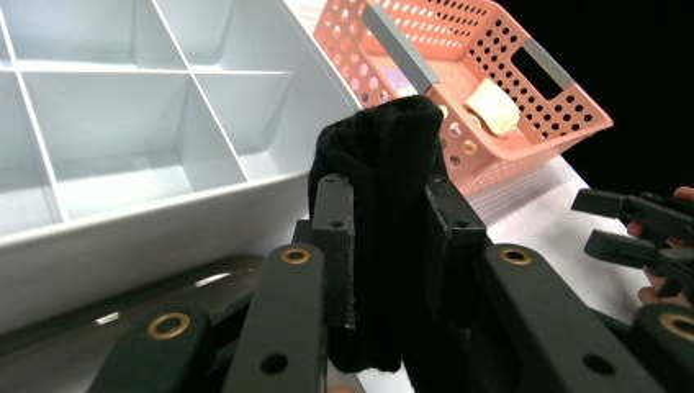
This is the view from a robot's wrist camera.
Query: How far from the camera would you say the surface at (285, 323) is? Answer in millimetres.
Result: 56 millimetres
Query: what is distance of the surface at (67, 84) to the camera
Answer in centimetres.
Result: 13.8 centimetres
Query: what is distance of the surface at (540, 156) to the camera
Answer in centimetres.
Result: 32.5 centimetres
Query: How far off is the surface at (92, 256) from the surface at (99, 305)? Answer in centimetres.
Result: 5.2 centimetres
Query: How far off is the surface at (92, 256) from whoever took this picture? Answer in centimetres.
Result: 10.4 centimetres
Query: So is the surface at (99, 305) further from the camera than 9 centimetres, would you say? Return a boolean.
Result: true
